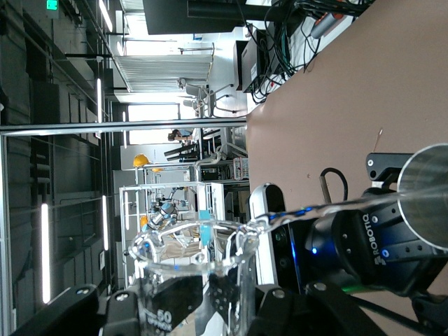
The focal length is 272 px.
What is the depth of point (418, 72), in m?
0.416
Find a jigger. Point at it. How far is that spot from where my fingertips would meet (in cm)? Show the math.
Where the fingertips would meet: pixel (207, 267), depth ≈ 16.4 cm
Jigger: pixel (429, 204), depth ≈ 15.4 cm
Ahead = object depth - fingertip depth = 15.4 - 16.4 = -1.0 cm
Right of the fingertips ≈ 12.8 cm
Down from the fingertips ≈ -4.0 cm
Distance = √(ahead² + right² + down²) = √((-1.0)² + 12.8² + (-4.0)²) = 13.4 cm
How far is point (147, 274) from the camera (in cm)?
10.2
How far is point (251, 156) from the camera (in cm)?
134.9
